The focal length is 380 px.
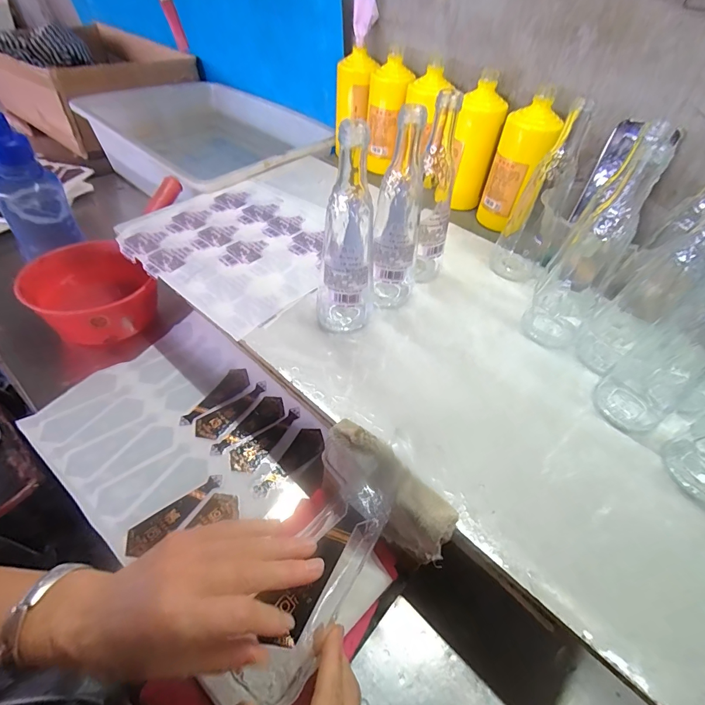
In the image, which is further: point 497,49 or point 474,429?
point 497,49

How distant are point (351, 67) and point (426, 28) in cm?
14.2

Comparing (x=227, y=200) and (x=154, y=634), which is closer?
(x=154, y=634)

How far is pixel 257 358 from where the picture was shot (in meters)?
0.431

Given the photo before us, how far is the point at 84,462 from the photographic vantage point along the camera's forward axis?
43.9cm

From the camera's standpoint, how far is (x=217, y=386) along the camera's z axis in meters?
0.528

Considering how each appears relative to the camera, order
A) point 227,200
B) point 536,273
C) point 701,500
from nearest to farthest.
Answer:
point 701,500 → point 536,273 → point 227,200

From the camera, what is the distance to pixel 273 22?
3.185 ft

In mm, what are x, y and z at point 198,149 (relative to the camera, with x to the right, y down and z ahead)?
(-383, -504, 956)

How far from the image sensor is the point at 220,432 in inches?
18.96

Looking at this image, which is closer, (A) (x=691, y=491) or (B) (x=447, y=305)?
(A) (x=691, y=491)

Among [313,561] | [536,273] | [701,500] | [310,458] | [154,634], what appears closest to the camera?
[154,634]

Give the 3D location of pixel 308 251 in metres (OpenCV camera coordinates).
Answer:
(-0.064, -0.148, 0.560)

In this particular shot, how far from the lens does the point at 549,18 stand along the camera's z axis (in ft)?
1.741

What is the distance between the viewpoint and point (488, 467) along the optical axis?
35.3 cm

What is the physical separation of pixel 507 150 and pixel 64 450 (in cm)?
72.9

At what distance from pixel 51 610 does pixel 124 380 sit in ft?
1.079

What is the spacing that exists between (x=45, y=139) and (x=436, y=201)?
1.154m

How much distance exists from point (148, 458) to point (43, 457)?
112mm

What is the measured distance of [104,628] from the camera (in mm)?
222

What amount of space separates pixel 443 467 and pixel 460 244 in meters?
0.378

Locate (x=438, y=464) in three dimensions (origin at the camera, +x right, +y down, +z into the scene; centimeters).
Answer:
(7.9, 10.2, 35.1)

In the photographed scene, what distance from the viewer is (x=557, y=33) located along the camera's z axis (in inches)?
21.02
